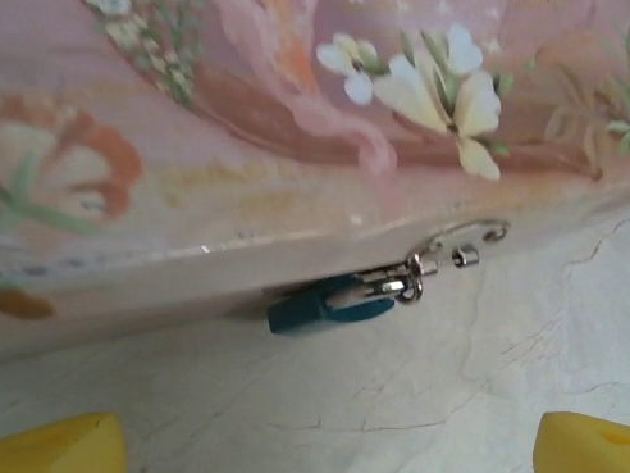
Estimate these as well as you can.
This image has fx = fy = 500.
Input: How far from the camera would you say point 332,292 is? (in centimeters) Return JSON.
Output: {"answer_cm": 11.0}
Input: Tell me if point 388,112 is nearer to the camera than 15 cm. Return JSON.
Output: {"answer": true}
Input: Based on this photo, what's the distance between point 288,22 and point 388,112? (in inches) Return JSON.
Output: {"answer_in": 0.8}
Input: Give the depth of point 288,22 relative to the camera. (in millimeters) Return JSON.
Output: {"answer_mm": 80}
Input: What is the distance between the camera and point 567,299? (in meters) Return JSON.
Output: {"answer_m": 0.203}
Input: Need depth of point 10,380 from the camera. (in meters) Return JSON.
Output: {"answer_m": 0.123}
